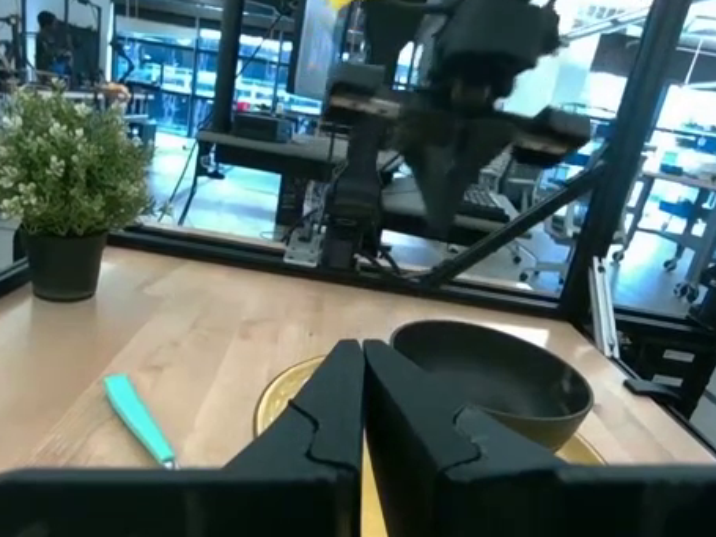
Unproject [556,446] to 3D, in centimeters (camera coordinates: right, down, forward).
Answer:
(13.1, 11.9, 34.8)

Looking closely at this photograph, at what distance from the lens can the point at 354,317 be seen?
0.65 meters

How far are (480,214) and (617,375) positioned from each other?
1.876 ft

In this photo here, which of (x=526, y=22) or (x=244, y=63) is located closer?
(x=526, y=22)

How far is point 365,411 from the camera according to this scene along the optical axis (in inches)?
3.42

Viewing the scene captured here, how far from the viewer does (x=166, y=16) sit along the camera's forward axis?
394.4 cm

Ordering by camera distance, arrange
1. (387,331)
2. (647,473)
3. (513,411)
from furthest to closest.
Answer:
(387,331), (513,411), (647,473)

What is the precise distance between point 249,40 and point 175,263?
0.75 m

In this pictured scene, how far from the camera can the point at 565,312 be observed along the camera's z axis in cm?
79.3

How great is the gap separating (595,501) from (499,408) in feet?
1.33

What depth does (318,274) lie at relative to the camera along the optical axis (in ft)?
2.49

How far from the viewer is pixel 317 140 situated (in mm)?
1203

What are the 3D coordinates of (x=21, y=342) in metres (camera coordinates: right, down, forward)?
(-0.308, 0.068, 0.438)

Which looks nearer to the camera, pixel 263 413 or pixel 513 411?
pixel 263 413

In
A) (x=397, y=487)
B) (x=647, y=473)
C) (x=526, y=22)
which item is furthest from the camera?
(x=526, y=22)

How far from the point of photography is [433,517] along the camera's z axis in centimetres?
6.3

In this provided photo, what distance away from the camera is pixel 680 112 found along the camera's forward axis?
14.230 feet

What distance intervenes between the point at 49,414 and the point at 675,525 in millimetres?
413

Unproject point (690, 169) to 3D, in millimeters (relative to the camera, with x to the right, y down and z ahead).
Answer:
(2532, -758, 4102)

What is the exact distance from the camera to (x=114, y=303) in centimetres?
55.0

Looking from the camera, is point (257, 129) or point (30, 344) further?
point (257, 129)

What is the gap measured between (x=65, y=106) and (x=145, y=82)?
4.08 m

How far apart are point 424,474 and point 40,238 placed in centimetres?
53.4
